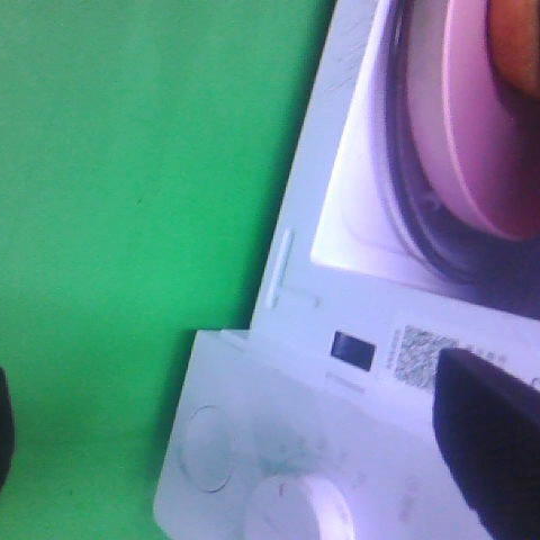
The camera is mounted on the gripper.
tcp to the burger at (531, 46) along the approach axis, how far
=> 20.3 cm
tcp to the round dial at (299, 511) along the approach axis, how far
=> 4.3 cm
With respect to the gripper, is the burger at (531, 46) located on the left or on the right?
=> right
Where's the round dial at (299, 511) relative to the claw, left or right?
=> right
